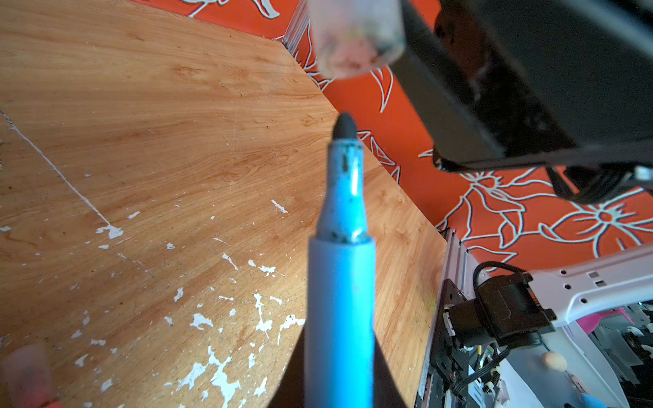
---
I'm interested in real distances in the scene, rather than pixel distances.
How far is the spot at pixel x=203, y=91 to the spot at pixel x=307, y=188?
~219 millimetres
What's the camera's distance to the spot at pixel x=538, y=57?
~43 millimetres
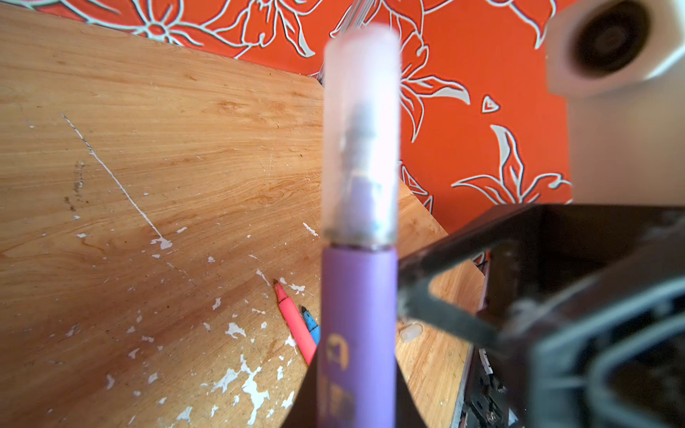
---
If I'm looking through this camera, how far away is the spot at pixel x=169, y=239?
~243 millimetres
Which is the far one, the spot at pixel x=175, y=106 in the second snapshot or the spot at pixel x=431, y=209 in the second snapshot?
the spot at pixel x=431, y=209 in the second snapshot
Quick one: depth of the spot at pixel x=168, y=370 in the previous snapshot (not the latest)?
~176 millimetres
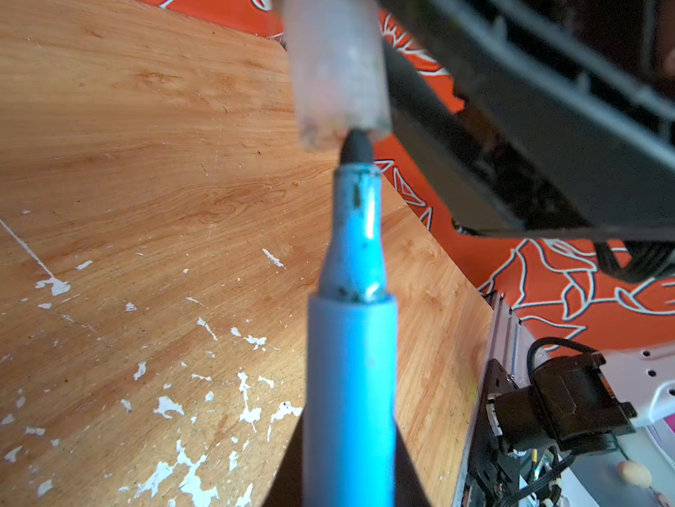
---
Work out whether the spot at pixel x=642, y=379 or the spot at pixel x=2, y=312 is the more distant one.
the spot at pixel x=642, y=379
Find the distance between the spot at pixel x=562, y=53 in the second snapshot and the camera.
~99 millimetres
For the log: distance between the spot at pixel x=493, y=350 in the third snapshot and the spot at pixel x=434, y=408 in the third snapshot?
~218 millimetres
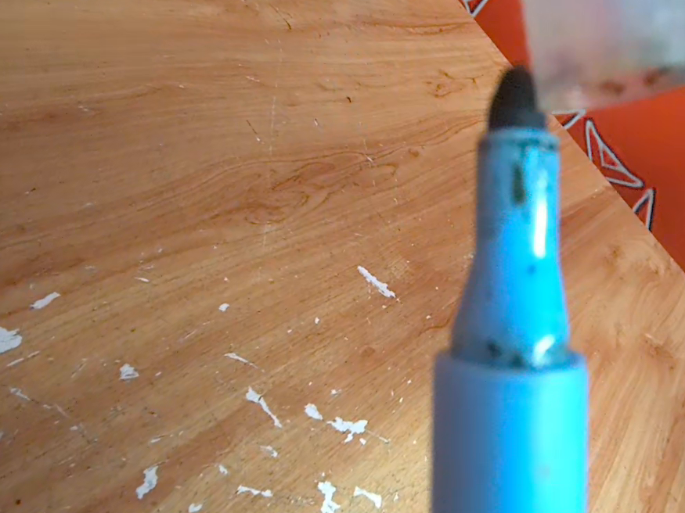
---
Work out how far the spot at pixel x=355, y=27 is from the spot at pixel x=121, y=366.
~351 millimetres
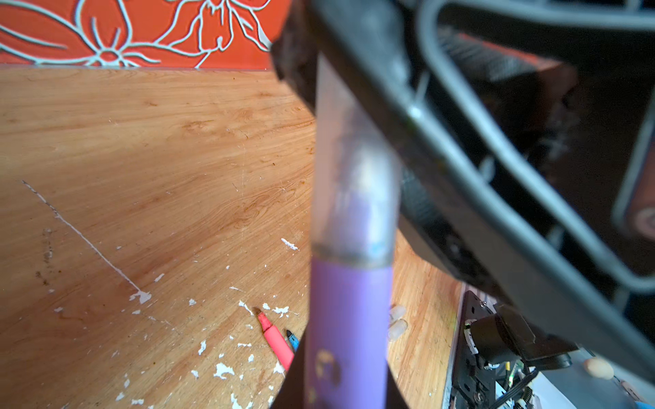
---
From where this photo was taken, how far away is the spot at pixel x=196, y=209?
~314 millimetres
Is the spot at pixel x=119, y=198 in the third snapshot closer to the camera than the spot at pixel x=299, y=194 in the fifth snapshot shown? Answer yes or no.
yes
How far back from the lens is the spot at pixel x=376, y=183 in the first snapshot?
~547 millimetres
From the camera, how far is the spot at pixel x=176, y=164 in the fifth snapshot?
~342 millimetres
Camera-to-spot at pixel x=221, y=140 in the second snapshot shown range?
~364 millimetres
